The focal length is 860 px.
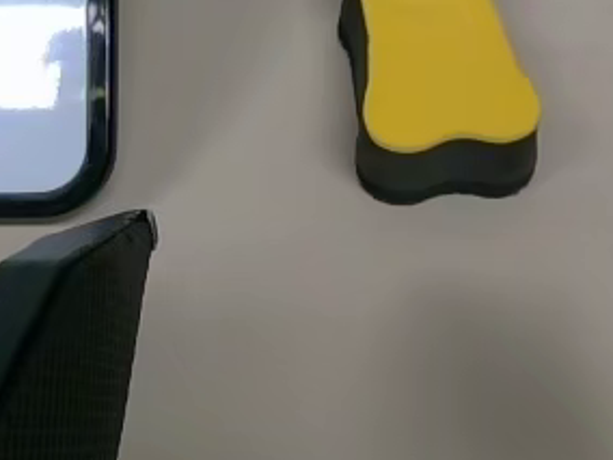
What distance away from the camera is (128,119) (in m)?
0.18

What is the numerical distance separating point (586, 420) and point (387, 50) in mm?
80

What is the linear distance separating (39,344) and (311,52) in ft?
0.43

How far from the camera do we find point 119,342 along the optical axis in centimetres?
9.4

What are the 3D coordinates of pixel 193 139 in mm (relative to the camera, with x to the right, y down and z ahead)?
(-24, -19, 181)

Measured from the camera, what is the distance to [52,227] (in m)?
0.17

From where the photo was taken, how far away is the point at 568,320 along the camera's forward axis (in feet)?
0.51

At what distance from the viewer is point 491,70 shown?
0.556ft

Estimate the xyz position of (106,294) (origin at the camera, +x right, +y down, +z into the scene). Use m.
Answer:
(-0.020, 0.006, 0.087)

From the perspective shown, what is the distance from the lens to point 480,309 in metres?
0.16

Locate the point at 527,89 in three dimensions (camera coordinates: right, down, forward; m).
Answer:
(0.044, -0.028, 0.168)

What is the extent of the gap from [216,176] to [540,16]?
8.5 centimetres

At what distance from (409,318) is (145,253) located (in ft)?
0.22

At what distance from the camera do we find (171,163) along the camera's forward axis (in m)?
0.18

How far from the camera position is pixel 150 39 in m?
0.20

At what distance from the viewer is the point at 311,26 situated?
0.19 meters

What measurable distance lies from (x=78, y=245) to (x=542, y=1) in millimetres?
149
